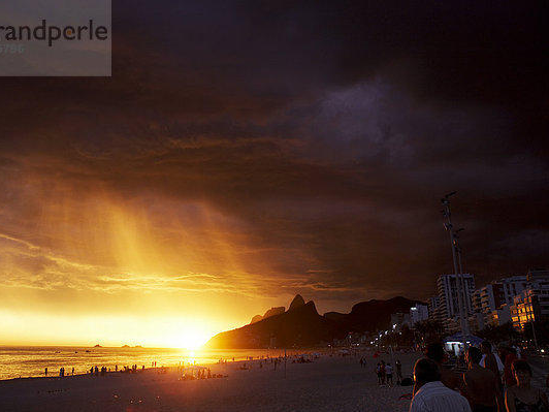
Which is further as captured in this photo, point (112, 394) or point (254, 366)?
point (254, 366)

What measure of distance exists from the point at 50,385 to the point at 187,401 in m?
22.5

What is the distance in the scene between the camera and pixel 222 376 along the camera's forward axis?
147 feet

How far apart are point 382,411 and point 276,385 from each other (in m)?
18.1

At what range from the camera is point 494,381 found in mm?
5948

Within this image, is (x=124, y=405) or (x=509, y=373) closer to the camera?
(x=509, y=373)

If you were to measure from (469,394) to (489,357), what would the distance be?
2325 millimetres

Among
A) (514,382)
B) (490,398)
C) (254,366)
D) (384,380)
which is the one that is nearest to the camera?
(490,398)

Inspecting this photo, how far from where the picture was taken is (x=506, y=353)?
9.70 m

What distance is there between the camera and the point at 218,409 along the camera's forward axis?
1974 centimetres

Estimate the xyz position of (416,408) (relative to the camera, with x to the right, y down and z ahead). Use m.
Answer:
(1.23, 1.78, 3.31)

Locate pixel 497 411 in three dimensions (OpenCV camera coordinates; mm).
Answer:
(3629, 3363, 6213)

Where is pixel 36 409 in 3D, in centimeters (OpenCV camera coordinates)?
(-1398, 1201, 2172)

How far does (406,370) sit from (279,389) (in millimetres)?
18288

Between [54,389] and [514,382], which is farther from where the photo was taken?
[54,389]

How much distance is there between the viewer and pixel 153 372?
5414cm

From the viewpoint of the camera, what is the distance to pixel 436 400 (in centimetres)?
323

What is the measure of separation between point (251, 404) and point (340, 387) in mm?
9245

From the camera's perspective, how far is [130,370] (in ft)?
190

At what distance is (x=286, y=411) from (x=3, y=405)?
746 inches

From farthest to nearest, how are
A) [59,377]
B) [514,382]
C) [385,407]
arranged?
[59,377], [385,407], [514,382]

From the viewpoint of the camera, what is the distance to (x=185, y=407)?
20733 millimetres

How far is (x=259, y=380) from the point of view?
38.1 meters
